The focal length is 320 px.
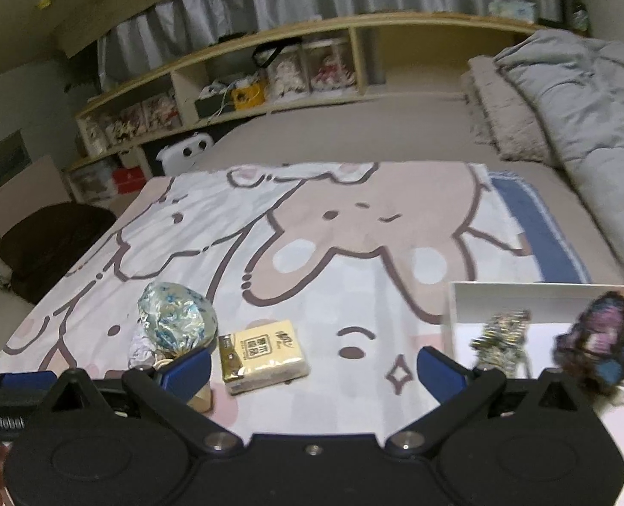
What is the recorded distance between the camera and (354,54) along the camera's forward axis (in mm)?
878

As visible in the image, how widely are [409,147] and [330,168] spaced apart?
8.39 inches

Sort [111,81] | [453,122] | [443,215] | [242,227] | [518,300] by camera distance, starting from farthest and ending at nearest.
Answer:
[111,81] > [453,122] > [242,227] > [443,215] > [518,300]

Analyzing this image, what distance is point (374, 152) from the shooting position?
25.28 inches

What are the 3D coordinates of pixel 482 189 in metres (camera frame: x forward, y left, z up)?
(0.428, -0.257, 0.099)

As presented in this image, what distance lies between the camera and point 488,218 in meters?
0.375

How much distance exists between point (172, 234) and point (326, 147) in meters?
0.394

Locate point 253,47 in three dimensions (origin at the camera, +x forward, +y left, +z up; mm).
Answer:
(1079, 238, 833)

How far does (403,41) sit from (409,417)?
50.02 inches

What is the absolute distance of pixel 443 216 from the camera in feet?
1.328

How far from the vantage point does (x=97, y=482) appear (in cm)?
3.4

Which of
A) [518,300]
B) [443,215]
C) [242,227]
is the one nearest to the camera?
[518,300]

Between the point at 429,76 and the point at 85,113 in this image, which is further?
the point at 85,113

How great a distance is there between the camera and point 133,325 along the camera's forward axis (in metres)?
0.342

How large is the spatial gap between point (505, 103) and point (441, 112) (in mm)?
245

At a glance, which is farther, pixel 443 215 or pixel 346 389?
pixel 443 215

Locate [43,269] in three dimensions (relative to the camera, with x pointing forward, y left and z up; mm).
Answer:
(811, 930, -39)

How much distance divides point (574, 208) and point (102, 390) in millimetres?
627

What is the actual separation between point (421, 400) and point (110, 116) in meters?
1.772

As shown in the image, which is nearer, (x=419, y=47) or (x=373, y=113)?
(x=373, y=113)

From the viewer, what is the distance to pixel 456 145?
64.8 centimetres

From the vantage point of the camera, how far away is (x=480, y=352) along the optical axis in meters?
0.205

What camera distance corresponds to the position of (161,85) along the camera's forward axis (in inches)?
47.58
